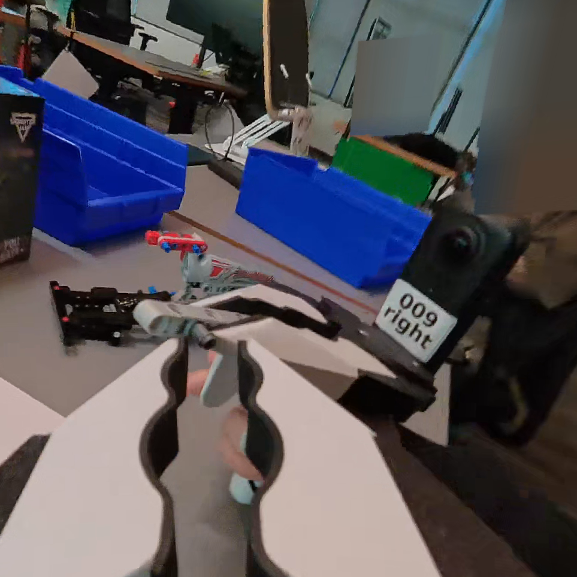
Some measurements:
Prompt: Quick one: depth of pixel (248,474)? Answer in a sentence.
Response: The distance from the camera to pixel (248,474) is 24 cm.

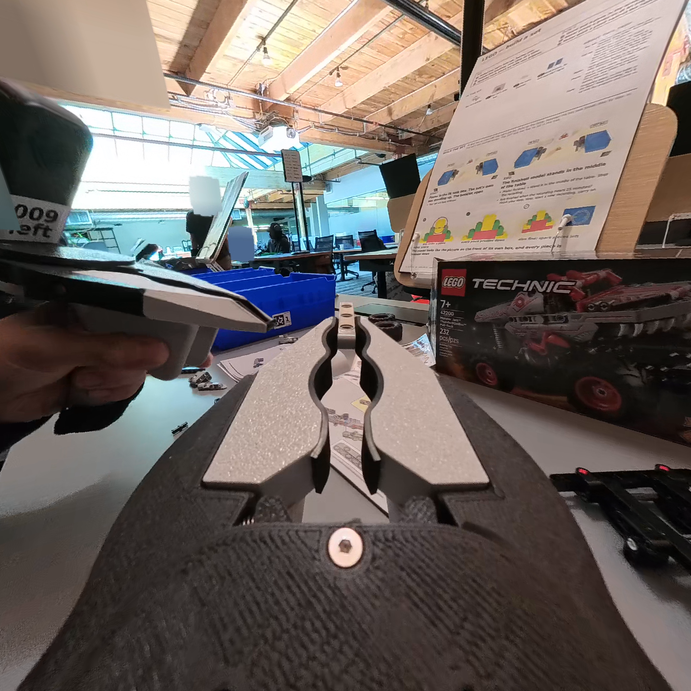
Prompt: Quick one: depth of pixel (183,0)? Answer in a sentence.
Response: The distance from the camera to pixel (183,0) is 307 cm.

